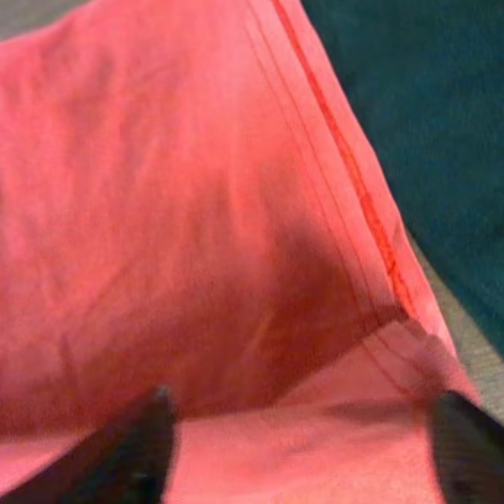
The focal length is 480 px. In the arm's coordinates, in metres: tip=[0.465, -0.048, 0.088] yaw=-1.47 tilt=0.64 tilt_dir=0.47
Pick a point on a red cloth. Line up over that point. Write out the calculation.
Red cloth: pixel (123, 231)
Spot straight below the gripper: (360, 370)
Offset right in the image ≈ -0.107 m
Offset up in the image ≈ 0.056 m
Image right, in the arm's axes = (cos(yaw), sin(yaw)) = (cos(-1.47), sin(-1.47)) = (0.101, -0.995)
Image up, in the arm's axes = (-sin(yaw), cos(yaw)) = (0.995, 0.101)
Move = offset right * image right + offset up * image up = -0.107 * (0.101, -0.995) + 0.056 * (0.995, 0.101) = (0.045, 0.112) m
New position = tip + move = (0.465, -0.048) + (0.045, 0.112) = (0.510, 0.064) m
Distance to move = sqrt(0.045^2 + 0.112^2) = 0.121 m
Lined up before moving (within 0.02 m)? 0.121 >= 0.02, so no
